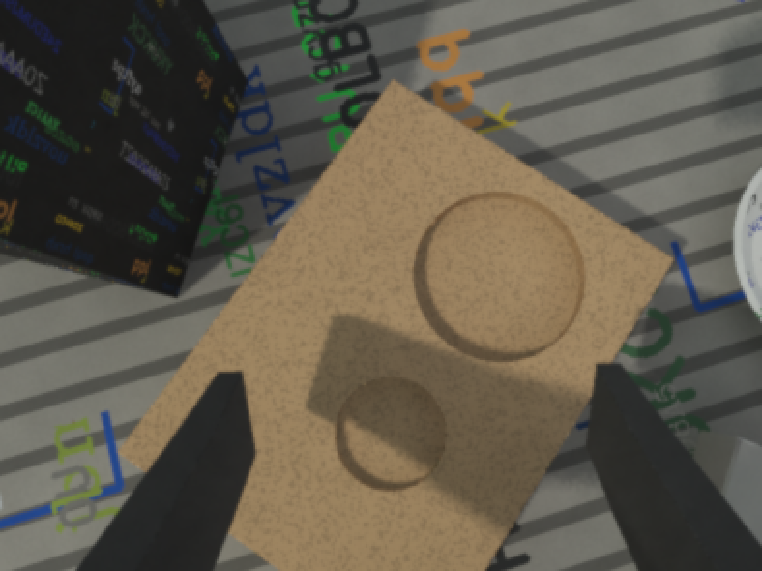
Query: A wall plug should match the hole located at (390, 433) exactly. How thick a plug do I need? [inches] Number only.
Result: 1
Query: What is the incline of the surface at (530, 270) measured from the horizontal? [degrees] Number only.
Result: 0
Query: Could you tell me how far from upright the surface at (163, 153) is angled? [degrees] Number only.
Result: 0
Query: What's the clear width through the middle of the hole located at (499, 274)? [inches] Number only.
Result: 2
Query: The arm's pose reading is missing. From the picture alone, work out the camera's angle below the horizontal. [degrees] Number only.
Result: 81
